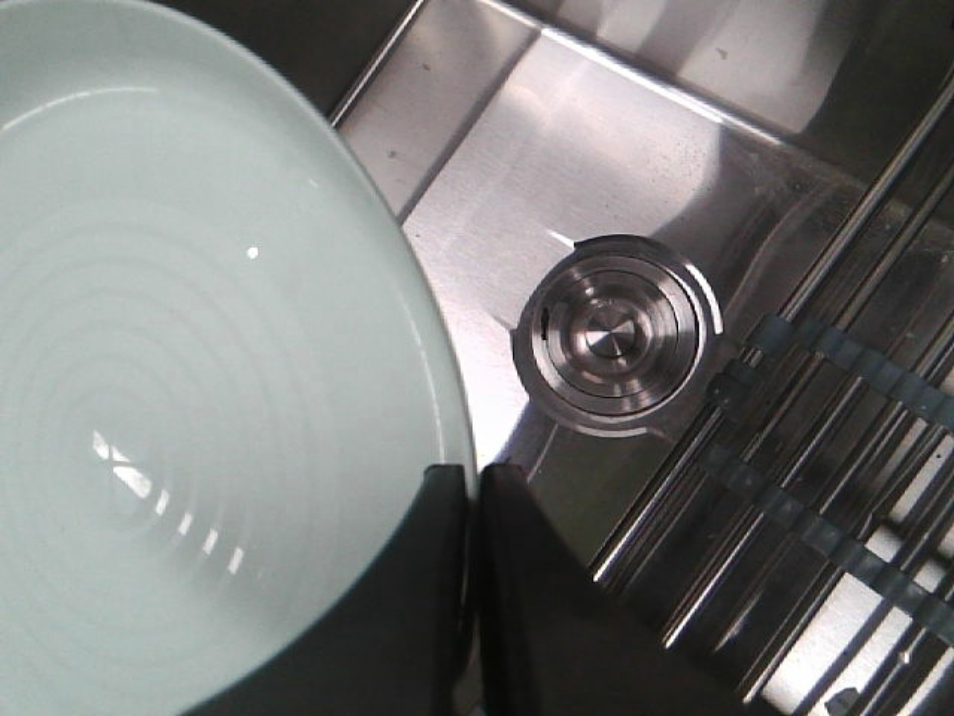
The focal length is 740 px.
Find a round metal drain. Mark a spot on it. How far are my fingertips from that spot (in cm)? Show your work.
Where the fingertips would meet: pixel (474, 517), depth ≈ 12.0 cm
Round metal drain: pixel (617, 324), depth ≈ 49.8 cm
Forward = object depth − fingertip depth = 49.8 − 12.0 = 37.8 cm
Right of the fingertips ≈ 9.7 cm
Down from the fingertips ≈ -3.6 cm
Straight-line distance = √(forward² + right² + down²) = √(37.8² + 9.7² + (-3.6)²) = 39.2 cm
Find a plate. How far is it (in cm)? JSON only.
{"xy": [233, 396], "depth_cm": 13.6}
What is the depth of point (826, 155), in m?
0.47
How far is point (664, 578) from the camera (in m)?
0.47
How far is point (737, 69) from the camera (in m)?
0.46
